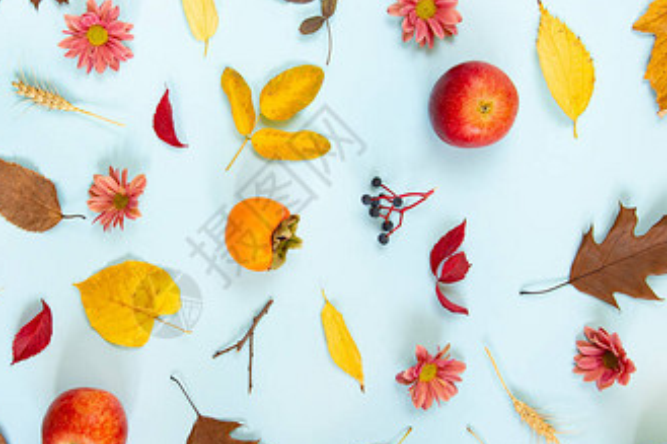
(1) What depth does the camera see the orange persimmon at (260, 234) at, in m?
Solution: 0.65 m
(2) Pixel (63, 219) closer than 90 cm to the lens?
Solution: yes
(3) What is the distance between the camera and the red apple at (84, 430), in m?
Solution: 0.62 m
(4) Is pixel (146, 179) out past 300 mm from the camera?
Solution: yes
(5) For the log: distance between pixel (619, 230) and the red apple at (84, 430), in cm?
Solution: 44 cm
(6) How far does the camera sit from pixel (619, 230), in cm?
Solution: 65 cm
